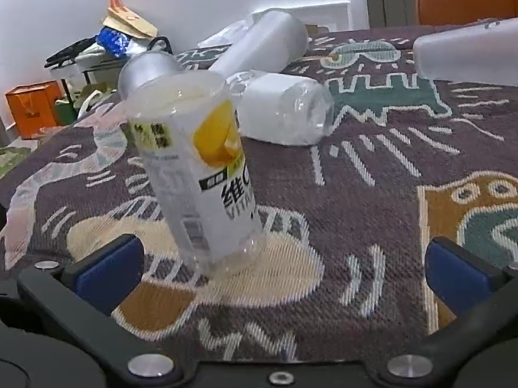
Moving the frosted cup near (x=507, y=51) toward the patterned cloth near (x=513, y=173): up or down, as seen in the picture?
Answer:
Down
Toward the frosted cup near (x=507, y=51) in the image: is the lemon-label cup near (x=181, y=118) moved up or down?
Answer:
Up
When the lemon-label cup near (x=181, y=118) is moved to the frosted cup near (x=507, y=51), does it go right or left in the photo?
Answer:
Right
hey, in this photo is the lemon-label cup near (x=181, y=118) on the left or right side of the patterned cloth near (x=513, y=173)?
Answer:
Left
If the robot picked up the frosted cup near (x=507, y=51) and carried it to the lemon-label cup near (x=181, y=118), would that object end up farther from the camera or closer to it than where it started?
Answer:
Closer
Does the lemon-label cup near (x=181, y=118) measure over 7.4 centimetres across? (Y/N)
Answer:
N
